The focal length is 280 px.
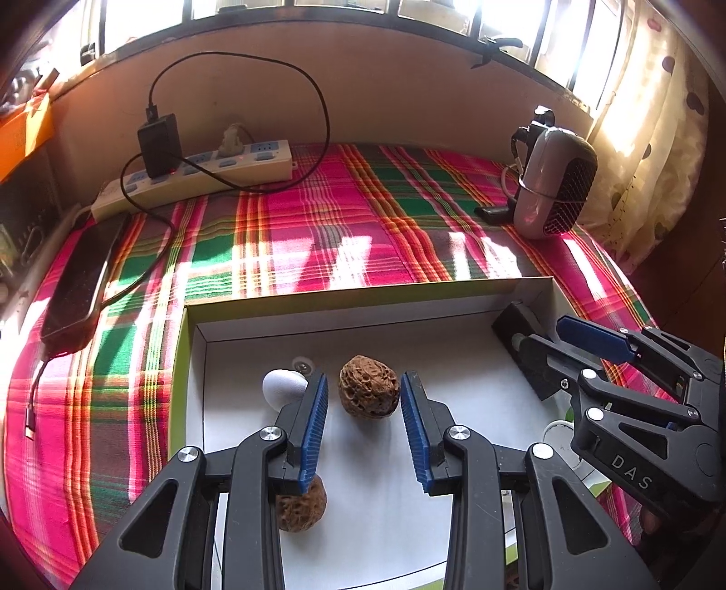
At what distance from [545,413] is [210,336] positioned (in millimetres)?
213

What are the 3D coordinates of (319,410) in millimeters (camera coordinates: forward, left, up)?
(98, 16, -38)

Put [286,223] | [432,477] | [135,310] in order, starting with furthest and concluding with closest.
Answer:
1. [286,223]
2. [135,310]
3. [432,477]

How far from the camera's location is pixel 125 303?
0.155 metres

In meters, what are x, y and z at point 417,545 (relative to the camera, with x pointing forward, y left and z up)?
(0.096, -0.026, -0.113)

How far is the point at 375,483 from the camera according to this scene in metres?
0.115

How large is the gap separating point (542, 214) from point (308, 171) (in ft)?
0.859

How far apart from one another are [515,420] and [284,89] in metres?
0.434

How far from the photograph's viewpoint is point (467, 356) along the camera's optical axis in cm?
16.4

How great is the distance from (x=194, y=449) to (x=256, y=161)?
279 millimetres

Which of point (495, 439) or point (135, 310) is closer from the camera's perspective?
point (495, 439)

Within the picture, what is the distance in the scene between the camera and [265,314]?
13.9cm

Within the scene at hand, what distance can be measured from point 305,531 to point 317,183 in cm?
29.9

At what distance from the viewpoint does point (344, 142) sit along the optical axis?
0.370 meters

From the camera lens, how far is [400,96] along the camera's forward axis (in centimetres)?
32.7

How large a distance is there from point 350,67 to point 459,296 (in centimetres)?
34.8

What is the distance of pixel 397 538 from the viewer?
98mm

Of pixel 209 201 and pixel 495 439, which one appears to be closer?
pixel 495 439

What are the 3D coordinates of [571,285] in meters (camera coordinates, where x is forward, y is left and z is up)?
(0.233, -0.219, 0.024)

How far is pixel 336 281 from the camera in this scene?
0.191 metres

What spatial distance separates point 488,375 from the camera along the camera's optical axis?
15.8 centimetres

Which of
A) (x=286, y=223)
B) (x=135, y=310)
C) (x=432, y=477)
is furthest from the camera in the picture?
(x=286, y=223)

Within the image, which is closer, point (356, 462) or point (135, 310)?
point (356, 462)
